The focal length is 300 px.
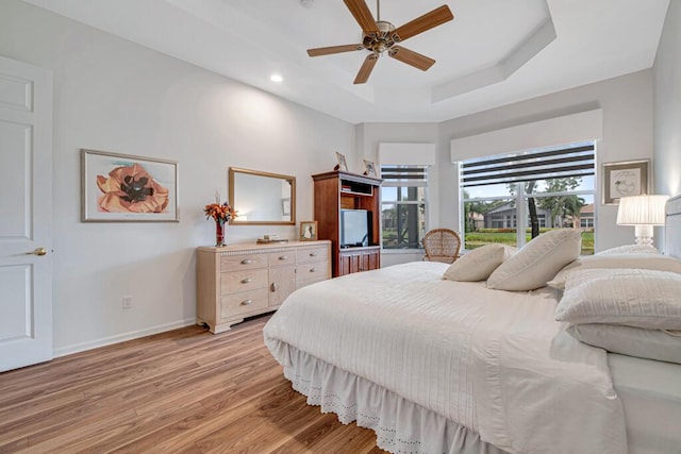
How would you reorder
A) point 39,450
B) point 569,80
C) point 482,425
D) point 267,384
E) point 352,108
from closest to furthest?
point 482,425 → point 39,450 → point 267,384 → point 569,80 → point 352,108

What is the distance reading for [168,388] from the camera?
6.46 feet

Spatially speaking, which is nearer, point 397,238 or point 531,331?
point 531,331

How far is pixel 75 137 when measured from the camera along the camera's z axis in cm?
255

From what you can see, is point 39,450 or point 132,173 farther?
point 132,173

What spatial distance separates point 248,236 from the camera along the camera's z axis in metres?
3.72

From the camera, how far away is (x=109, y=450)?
1435 mm

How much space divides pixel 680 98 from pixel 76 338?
5065 millimetres

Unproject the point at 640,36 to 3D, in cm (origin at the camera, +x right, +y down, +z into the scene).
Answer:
(281, -179, 279)

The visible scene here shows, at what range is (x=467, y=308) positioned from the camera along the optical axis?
1.39m

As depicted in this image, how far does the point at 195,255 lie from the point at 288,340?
1.99m

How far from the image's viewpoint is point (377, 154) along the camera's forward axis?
201 inches

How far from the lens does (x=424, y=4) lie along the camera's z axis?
9.09 feet

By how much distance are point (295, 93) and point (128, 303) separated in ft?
10.2

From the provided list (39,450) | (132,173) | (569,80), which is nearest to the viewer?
(39,450)

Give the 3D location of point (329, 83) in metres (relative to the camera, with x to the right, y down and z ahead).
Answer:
(-0.14, -1.81, 3.73)

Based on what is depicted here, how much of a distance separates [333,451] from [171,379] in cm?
134

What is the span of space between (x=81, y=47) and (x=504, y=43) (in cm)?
415

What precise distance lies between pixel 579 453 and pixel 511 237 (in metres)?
4.11

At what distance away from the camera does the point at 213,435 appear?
1.52m

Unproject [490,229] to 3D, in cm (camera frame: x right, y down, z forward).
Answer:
(236, 3, 468)

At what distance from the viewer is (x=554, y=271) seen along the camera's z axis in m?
1.70

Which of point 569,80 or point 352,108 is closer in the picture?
point 569,80
